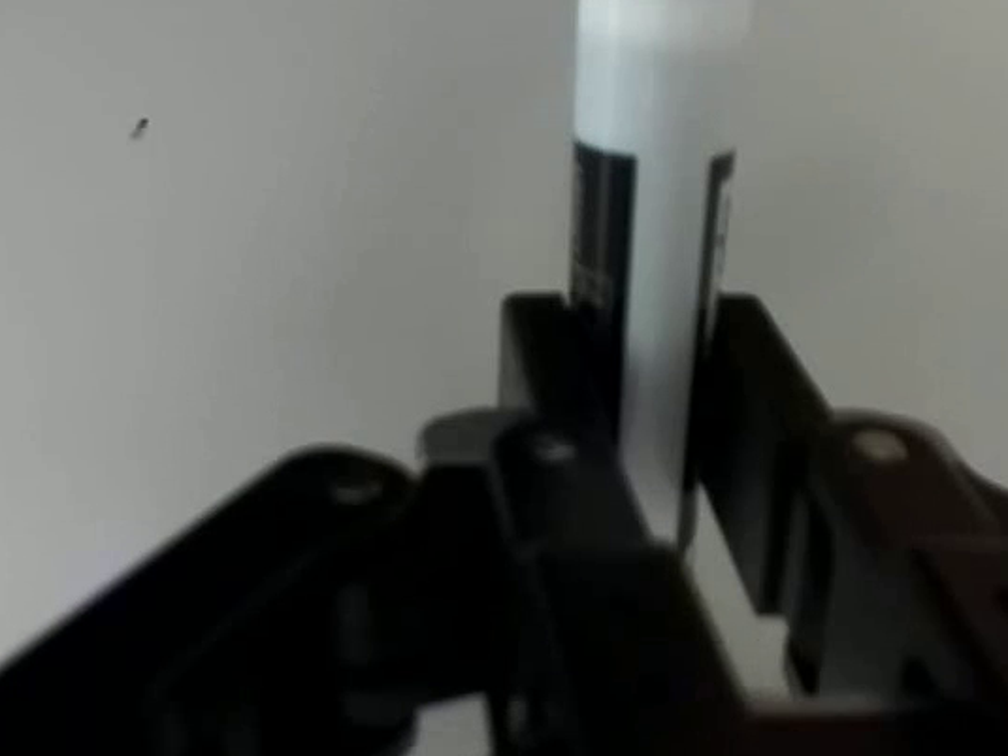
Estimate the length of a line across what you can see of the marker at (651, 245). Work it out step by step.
True size ≈ 1.7 cm
Endpoints: (569, 236), (723, 254)
Apparent size = sqrt((723 - 569)^2 + (254 - 236)^2) = 155 px
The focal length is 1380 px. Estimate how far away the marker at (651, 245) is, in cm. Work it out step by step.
Depth = focal length * true size / apparent size = 1380 * 1.7 / 155 = 15.1 cm
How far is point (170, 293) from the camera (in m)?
0.262
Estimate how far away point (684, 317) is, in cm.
15.2
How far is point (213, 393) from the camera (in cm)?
24.6
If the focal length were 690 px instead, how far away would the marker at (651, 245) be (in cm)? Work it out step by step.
Depth = focal length * true size / apparent size = 690 * 1.7 / 155 = 7.6 cm
